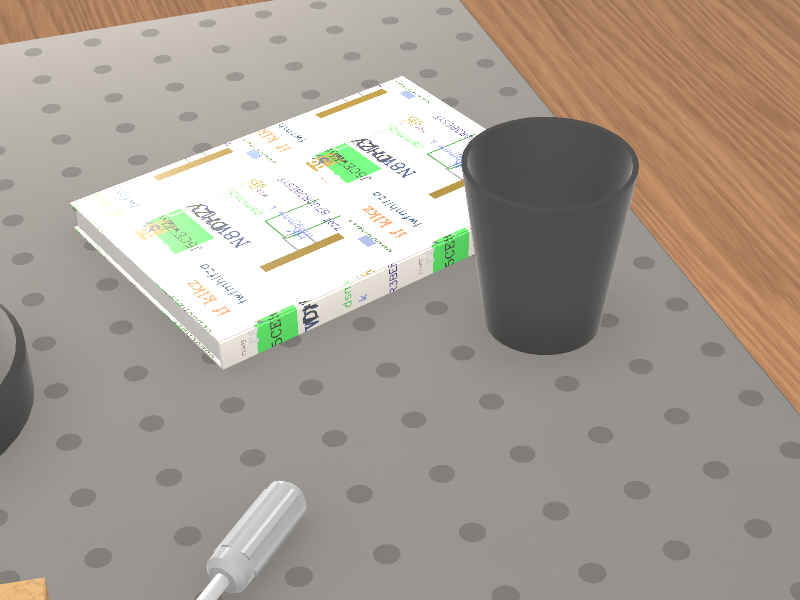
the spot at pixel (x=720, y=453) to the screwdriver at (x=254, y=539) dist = 8.9 in.
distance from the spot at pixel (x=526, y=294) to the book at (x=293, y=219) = 6.4 in.
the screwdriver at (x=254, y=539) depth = 26.9 in.
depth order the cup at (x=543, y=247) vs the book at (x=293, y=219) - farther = The book.
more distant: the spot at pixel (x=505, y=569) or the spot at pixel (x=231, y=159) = The spot at pixel (x=231, y=159).
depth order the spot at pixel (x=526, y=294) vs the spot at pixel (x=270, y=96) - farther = The spot at pixel (x=270, y=96).
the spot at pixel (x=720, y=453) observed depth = 29.6 in.
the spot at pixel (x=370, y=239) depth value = 34.1 in.
